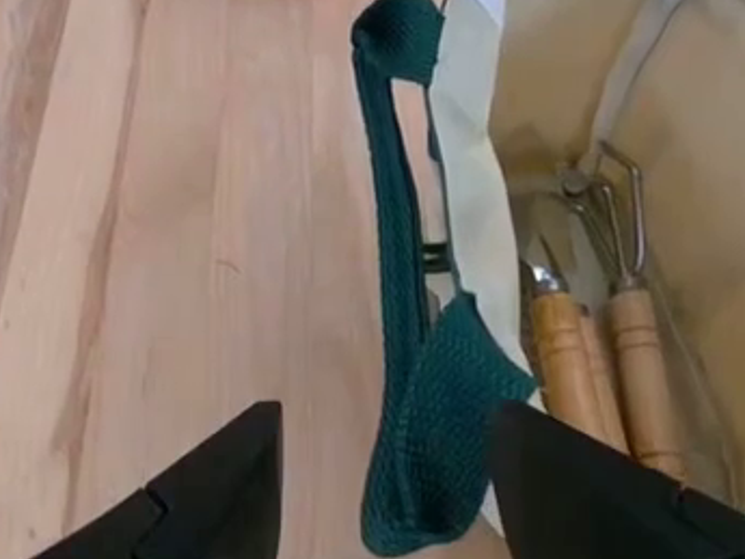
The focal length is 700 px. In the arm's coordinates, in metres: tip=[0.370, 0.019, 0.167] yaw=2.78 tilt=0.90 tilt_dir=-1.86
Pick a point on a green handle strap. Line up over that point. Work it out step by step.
Green handle strap: at (450, 370)
Going straight down, the gripper lands at: (385, 492)
Error right in the picture ≈ 0.013 m
Error up in the picture ≈ 0.021 m
Picture right, in the arm's axes = (cos(yaw), sin(yaw)) = (cos(2.78), sin(2.78)) = (-0.935, 0.354)
Picture up, in the arm's axes = (-sin(yaw), cos(yaw)) = (-0.354, -0.935)
Move = error right · picture right + error up · picture up = 0.013 · (-0.935, 0.354) + 0.021 · (-0.354, -0.935) = (-0.020, -0.015) m
Goal = tip + move = (0.370, 0.019) + (-0.020, -0.015) = (0.350, 0.004) m
Distance to move = √((-0.020)² + (-0.015)²) = 0.025 m
Lined up to begin with (within 0.02 m)? 0.025 ≥ 0.02, so no
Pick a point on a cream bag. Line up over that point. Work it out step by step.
Cream bag: at (685, 37)
Going straight down, the gripper lands at: (385, 492)
Error right in the picture ≈ 0.114 m
Error up in the picture ≈ 0.168 m
Picture right, in the arm's axes = (cos(yaw), sin(yaw)) = (cos(2.78), sin(2.78)) = (-0.935, 0.354)
Picture up, in the arm's axes = (-sin(yaw), cos(yaw)) = (-0.354, -0.935)
Move = error right · picture right + error up · picture up = 0.114 · (-0.935, 0.354) + 0.168 · (-0.354, -0.935) = (-0.166, -0.117) m
Goal = tip + move = (0.370, 0.019) + (-0.166, -0.117) = (0.204, -0.098) m
Distance to move = √((-0.166)² + (-0.117)²) = 0.203 m
Lined up to begin with (within 0.02 m)? 0.203 ≥ 0.02, so no
